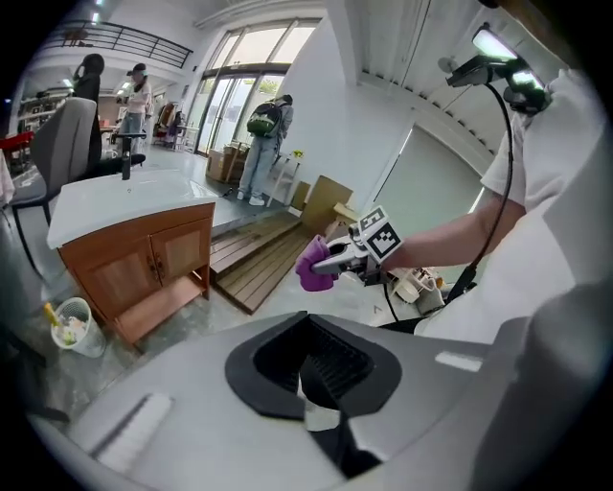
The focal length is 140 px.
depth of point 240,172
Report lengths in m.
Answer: Roughly 2.482 meters.
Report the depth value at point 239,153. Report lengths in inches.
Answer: I'd estimate 87.9 inches.
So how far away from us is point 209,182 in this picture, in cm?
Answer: Around 201.0 centimeters.
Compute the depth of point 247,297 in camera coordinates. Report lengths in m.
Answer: Approximately 1.007 meters.
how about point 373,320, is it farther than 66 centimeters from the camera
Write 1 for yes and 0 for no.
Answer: 1
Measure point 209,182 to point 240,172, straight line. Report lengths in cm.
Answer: It's about 68.9 centimeters.
